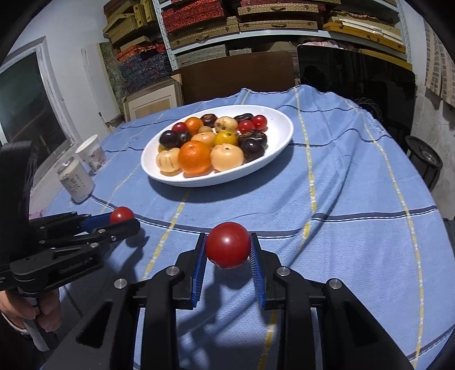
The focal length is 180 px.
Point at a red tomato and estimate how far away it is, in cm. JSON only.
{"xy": [228, 244], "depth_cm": 10.4}
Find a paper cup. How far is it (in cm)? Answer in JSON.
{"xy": [90, 152], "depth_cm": 31.6}
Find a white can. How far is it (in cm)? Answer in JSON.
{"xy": [82, 189], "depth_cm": 27.6}
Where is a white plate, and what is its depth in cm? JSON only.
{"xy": [280, 129], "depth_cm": 27.1}
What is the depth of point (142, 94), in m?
1.196
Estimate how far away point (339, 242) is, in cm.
13.9
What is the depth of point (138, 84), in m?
1.242
